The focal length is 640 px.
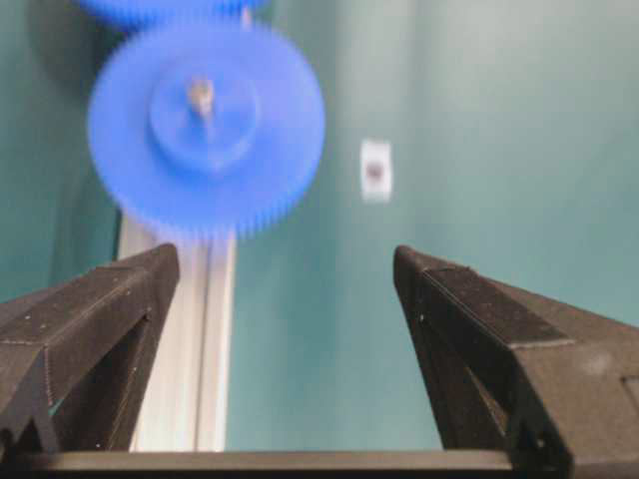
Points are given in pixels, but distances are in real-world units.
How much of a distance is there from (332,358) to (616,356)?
26.4cm

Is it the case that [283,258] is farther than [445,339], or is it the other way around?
[283,258]

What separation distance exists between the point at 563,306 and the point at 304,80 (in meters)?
0.25

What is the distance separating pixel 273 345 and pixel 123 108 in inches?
5.89

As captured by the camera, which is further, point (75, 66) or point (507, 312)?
point (75, 66)

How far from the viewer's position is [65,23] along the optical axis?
40.2 centimetres

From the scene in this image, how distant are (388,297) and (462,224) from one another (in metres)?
0.06

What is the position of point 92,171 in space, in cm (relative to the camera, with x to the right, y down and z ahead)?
(-12.7, -3.8, 37.3)

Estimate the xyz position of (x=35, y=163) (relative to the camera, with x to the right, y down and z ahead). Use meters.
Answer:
(-0.160, -0.043, 0.373)

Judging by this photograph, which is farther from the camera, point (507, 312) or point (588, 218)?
point (588, 218)

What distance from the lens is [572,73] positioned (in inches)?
16.21

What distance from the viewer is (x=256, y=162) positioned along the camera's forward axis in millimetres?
324

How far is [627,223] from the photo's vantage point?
0.38 m

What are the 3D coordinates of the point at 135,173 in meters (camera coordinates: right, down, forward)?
(-0.087, -0.031, 0.321)

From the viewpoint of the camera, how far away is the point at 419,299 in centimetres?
14.4

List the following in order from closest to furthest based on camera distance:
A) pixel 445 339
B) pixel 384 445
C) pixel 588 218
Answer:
pixel 445 339
pixel 384 445
pixel 588 218

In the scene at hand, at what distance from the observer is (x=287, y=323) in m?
0.35

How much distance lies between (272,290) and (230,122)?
99 mm

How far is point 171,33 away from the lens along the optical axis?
0.34 metres

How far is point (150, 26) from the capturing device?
1.152 feet

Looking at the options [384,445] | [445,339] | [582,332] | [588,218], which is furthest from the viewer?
[588,218]

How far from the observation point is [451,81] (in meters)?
0.41

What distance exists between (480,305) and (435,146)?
288mm
